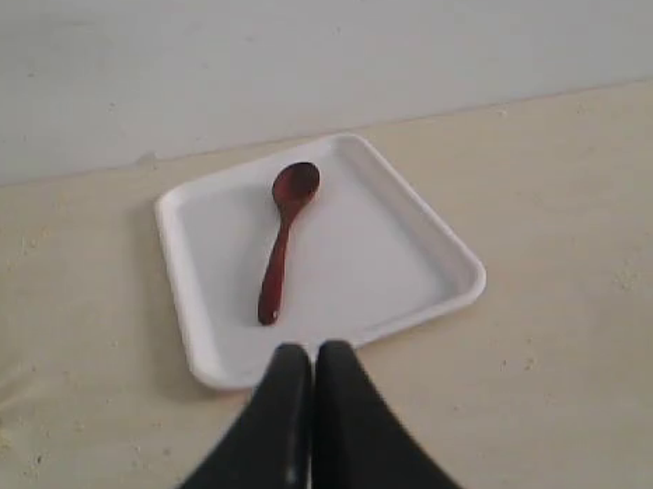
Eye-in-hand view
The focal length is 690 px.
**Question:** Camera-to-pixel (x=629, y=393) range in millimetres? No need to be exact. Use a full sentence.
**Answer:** The estimated depth of pixel (x=629, y=393) from the camera is 366 mm.

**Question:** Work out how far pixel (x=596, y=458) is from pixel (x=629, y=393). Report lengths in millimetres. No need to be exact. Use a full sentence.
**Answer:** A string stretched from pixel (x=596, y=458) to pixel (x=629, y=393) would measure 47 mm.

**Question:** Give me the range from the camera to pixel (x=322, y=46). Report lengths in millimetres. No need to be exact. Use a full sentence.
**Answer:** From the look of it, pixel (x=322, y=46) is 610 mm from the camera.

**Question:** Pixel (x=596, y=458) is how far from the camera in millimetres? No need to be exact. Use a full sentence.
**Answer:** Pixel (x=596, y=458) appears at a camera distance of 339 mm.

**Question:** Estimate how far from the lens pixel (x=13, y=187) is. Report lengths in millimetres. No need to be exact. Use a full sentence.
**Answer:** Pixel (x=13, y=187) sits 694 mm from the camera.

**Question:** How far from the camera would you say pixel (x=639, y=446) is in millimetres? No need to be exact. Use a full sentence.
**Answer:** From the viewpoint of this photo, pixel (x=639, y=446) is 341 mm away.

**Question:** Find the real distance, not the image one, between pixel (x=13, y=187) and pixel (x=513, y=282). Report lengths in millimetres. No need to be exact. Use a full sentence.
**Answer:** The distance from pixel (x=13, y=187) to pixel (x=513, y=282) is 506 mm.

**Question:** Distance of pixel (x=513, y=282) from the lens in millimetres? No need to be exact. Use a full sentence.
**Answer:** In this image, the depth of pixel (x=513, y=282) is roughly 450 mm.

